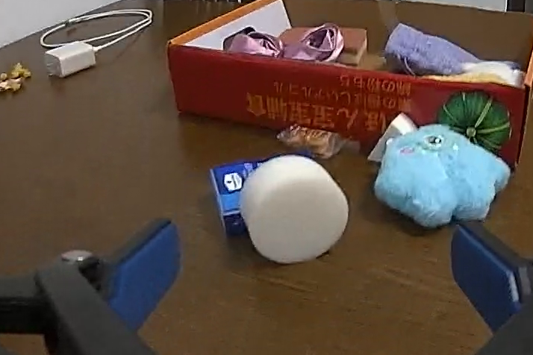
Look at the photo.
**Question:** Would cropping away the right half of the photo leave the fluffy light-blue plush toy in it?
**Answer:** no

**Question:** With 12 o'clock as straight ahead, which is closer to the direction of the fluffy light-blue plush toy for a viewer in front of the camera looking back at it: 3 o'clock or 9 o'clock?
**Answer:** 9 o'clock

